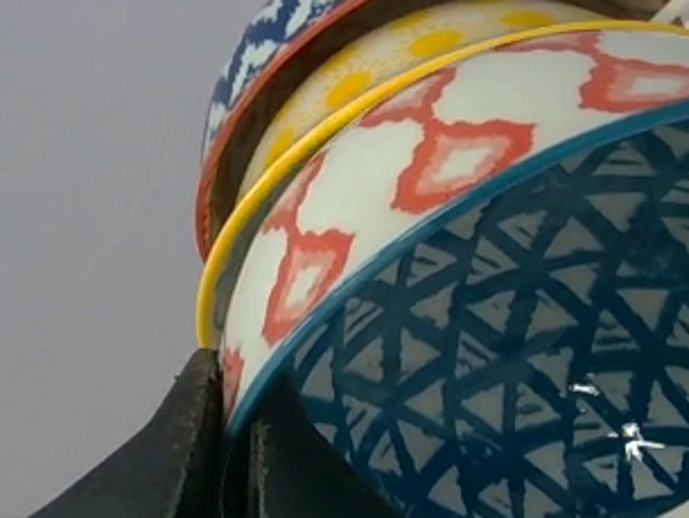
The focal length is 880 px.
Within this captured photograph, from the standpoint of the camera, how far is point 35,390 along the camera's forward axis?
41.1 centimetres

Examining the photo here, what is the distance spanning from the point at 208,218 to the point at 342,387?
4.4 cm

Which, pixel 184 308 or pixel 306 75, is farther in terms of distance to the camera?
pixel 184 308

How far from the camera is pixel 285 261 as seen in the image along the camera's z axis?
0.123m

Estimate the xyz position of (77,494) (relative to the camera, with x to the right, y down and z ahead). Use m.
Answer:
(-0.027, 0.023, 0.086)

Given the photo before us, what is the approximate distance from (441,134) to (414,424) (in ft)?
0.296

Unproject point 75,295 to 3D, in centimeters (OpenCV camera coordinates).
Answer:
(-13.0, 1.7, 41.8)

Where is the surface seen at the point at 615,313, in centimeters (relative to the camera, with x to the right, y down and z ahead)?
(5.8, 1.2, 19.2)

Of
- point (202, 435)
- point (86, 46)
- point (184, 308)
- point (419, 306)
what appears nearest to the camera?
point (202, 435)

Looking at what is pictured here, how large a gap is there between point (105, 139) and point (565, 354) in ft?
0.938

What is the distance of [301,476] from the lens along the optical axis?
0.298 feet

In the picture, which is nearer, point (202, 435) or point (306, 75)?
point (202, 435)

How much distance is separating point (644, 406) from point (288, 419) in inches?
4.42

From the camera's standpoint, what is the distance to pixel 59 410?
1.380 ft

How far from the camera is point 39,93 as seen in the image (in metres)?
0.395

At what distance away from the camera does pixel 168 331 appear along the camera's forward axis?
45.1 cm

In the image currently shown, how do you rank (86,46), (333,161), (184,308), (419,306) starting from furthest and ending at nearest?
(184,308) > (86,46) > (419,306) > (333,161)

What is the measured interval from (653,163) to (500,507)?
0.258 feet

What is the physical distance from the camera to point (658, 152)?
0.574 feet

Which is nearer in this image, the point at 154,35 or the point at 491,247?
the point at 491,247

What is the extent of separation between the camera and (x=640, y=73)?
0.115 metres

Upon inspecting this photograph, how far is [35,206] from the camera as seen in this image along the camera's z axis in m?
0.400
